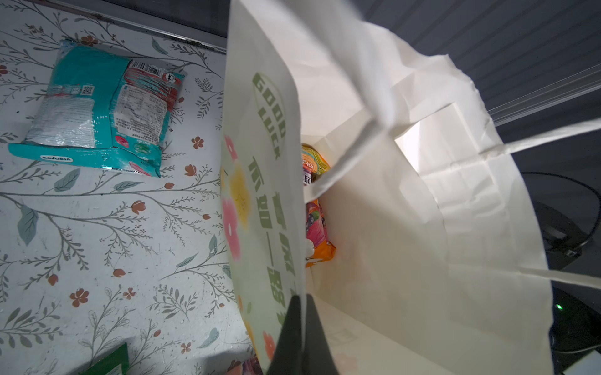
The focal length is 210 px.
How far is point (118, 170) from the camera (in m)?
0.264
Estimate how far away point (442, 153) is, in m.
0.147
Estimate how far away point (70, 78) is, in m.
0.236
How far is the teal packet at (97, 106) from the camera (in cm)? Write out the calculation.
True span ≈ 13.3 cm
Opposite edges: (83, 166), (110, 53)
Span in pixels = √((110 − 83)² + (166 − 53)²) = 116 px
Distance from the camera = focal length × true span / span in pixels = 210 × 13.3 / 116 = 24.1 cm
